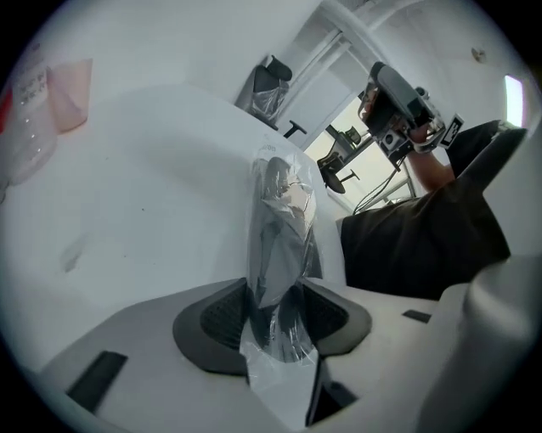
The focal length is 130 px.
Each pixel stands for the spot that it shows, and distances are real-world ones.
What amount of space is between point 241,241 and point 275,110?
1605mm

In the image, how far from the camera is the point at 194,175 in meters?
0.146

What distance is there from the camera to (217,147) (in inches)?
7.82

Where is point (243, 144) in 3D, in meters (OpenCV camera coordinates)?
(-0.058, -0.151, 0.246)

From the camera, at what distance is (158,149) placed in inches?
5.11

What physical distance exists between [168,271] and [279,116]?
6.668 ft

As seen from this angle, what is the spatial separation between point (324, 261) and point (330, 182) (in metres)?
1.760

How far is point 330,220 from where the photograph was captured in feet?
0.973

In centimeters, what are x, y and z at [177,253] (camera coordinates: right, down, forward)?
(-8.4, 3.3, 9.9)

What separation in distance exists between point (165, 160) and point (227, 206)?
0.106 meters

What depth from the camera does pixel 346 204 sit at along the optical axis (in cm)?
283.1

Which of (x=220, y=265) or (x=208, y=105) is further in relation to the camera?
(x=208, y=105)

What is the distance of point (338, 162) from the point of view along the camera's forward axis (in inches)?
65.34

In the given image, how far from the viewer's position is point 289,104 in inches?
55.12

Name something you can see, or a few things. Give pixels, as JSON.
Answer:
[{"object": "clear plastic bag", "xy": [275, 382]}]

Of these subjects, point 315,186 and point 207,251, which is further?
point 315,186

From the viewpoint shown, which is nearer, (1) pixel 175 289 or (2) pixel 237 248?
(1) pixel 175 289

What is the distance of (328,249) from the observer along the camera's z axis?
23.1 cm
